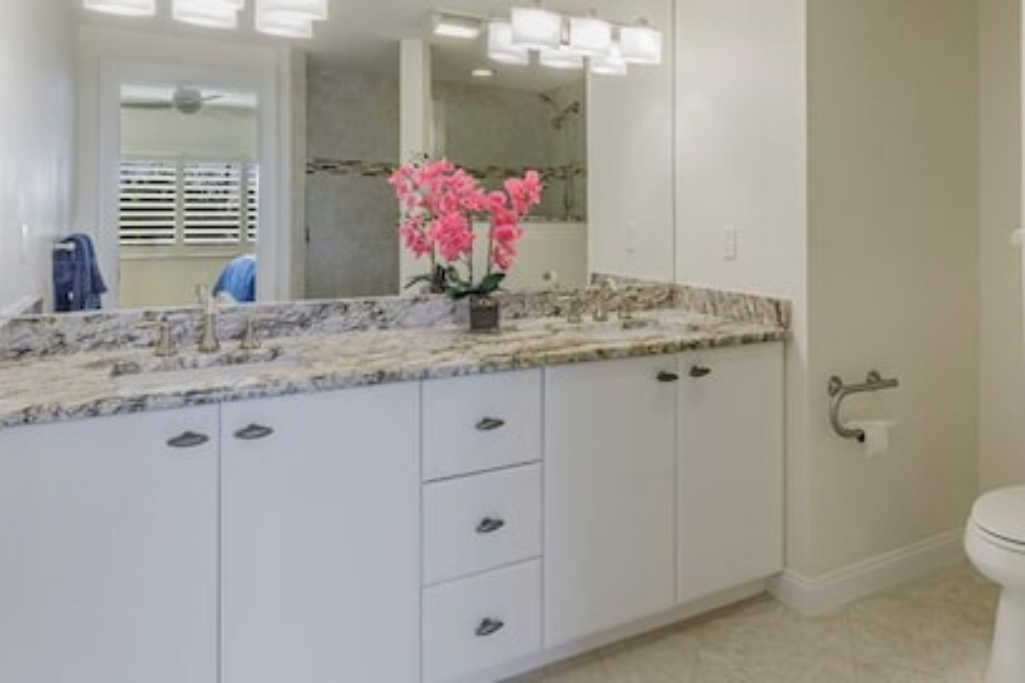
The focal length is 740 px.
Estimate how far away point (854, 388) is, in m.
2.444
